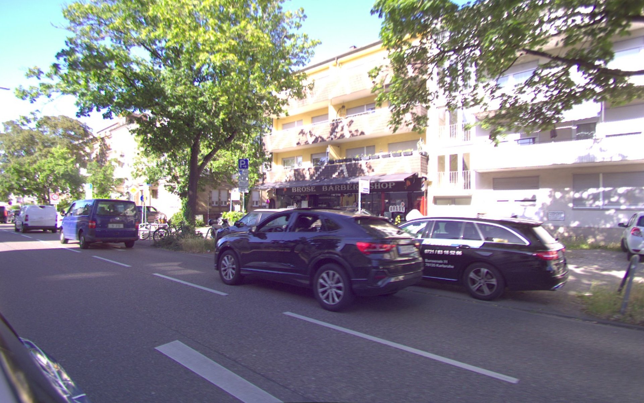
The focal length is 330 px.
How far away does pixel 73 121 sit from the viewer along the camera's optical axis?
2035 inches

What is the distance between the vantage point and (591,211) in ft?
47.4

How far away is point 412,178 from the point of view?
19367 millimetres

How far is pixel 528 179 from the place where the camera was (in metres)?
16.1

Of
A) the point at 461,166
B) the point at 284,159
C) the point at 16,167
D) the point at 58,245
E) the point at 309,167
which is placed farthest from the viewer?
the point at 16,167

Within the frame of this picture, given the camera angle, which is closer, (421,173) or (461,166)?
(421,173)

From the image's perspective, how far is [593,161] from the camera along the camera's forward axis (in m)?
13.9

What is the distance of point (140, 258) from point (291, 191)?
16043mm

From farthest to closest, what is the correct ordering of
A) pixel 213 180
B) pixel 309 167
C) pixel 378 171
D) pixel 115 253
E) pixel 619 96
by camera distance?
pixel 213 180 > pixel 309 167 > pixel 378 171 > pixel 115 253 > pixel 619 96

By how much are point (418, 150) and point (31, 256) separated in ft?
59.1

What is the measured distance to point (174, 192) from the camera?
30.9 m

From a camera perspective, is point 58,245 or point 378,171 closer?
point 58,245

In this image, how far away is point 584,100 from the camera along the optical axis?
7242 mm

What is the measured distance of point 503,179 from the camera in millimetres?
16741

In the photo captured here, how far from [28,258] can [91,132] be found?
55144 millimetres

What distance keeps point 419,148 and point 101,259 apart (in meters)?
16.6

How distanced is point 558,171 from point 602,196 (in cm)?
187

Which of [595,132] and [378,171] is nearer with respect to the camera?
[595,132]

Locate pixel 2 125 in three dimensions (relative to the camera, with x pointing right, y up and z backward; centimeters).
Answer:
(-4302, 993, -4580)

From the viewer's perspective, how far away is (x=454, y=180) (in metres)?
20.7

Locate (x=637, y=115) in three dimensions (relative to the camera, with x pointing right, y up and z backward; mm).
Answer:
(13023, 3374, -13612)

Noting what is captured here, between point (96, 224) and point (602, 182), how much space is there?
799 inches

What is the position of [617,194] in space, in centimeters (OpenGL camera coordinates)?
(1251, 23, -1394)
